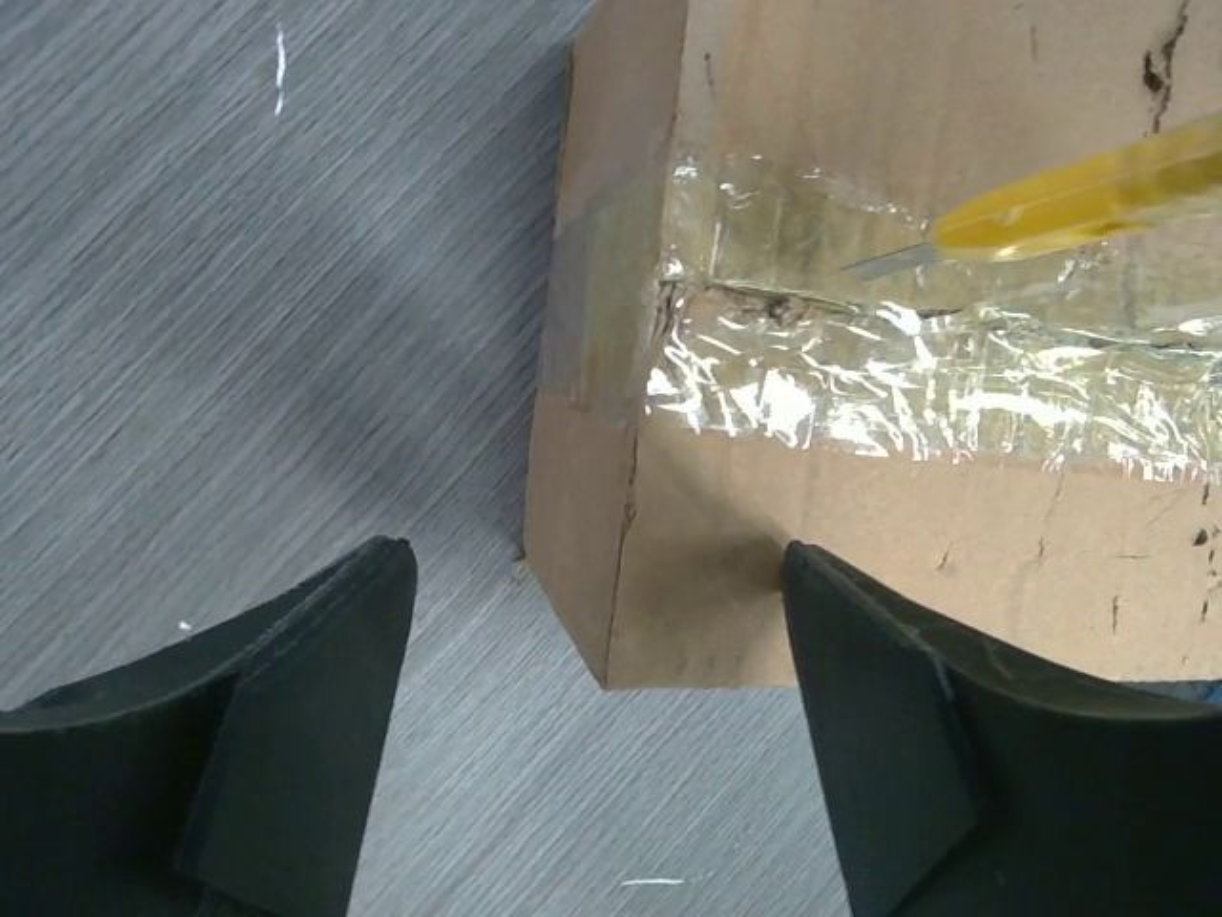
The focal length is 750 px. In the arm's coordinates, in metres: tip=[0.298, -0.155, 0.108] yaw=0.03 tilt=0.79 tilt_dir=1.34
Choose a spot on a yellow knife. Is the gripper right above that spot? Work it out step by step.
Yellow knife: at (1152, 182)
Spot straight below the gripper: (592, 551)
Offset right in the image ≈ 0.044 m
Offset up in the image ≈ 0.057 m
Image right, in the arm's axes = (cos(yaw), sin(yaw)) = (cos(0.03), sin(0.03)) = (1.000, 0.030)
Image up, in the arm's axes = (-sin(yaw), cos(yaw)) = (-0.030, 1.000)
Move = offset right · image right + offset up · image up = 0.044 · (1.000, 0.030) + 0.057 · (-0.030, 1.000) = (0.042, 0.058) m
Goal = tip + move = (0.298, -0.155) + (0.042, 0.058) = (0.340, -0.097) m
Distance to move = √(0.042² + 0.058²) = 0.072 m
Lined up (within 0.02 m)? 0.072 ≥ 0.02, so no
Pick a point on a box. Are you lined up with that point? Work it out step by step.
Box: at (986, 434)
Spot straight below the gripper: (592, 551)
Offset right in the image ≈ 0.086 m
Offset up in the image ≈ 0.022 m
Image right, in the arm's axes = (cos(yaw), sin(yaw)) = (cos(0.03), sin(0.03)) = (1.000, 0.030)
Image up, in the arm's axes = (-sin(yaw), cos(yaw)) = (-0.030, 1.000)
Move = offset right · image right + offset up · image up = 0.086 · (1.000, 0.030) + 0.022 · (-0.030, 1.000) = (0.085, 0.025) m
Goal = tip + move = (0.298, -0.155) + (0.085, 0.025) = (0.383, -0.130) m
Distance to move = √(0.085² + 0.025²) = 0.089 m
Lined up (within 0.02 m)? 0.089 ≥ 0.02, so no
